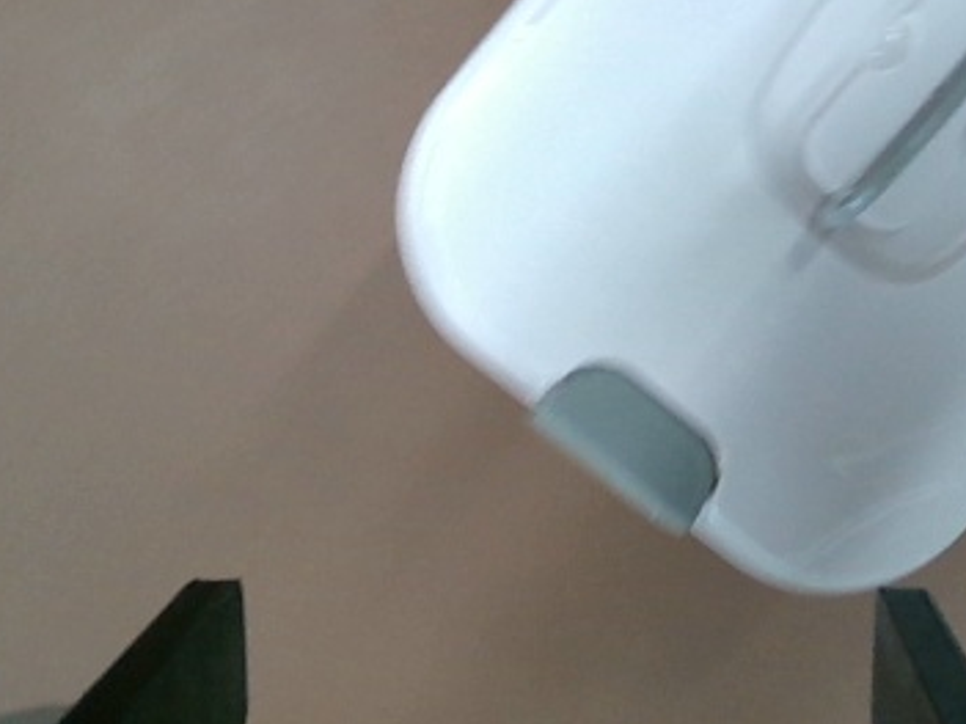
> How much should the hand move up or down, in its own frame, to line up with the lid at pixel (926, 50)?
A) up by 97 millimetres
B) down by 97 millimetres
A
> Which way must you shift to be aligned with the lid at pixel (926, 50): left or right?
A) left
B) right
B
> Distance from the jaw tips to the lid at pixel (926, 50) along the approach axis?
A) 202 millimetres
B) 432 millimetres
A
